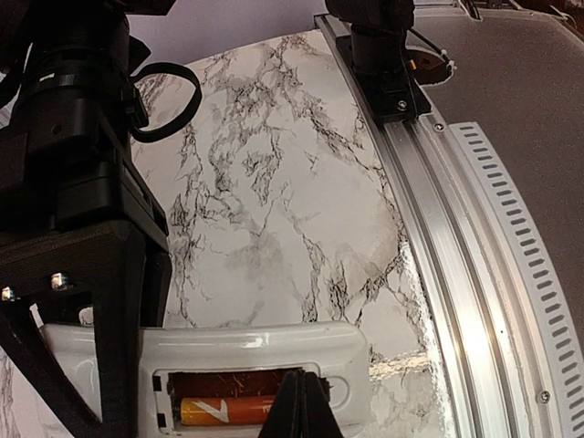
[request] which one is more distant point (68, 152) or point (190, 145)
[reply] The farther one is point (190, 145).
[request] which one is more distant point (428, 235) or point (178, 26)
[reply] Point (178, 26) is more distant.
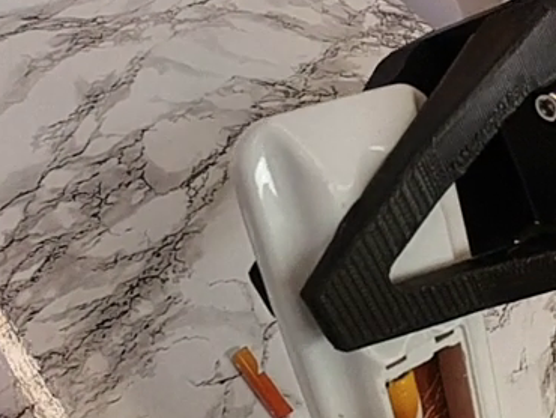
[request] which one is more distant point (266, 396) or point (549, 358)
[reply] The farther one is point (549, 358).
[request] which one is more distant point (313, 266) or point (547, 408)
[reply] Point (547, 408) is more distant.
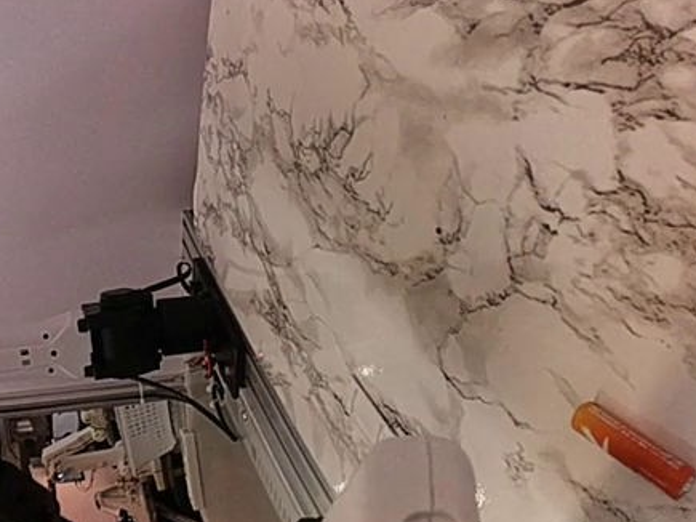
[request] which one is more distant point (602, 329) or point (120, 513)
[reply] The farther one is point (120, 513).
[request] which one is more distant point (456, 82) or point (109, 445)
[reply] Point (109, 445) is more distant.
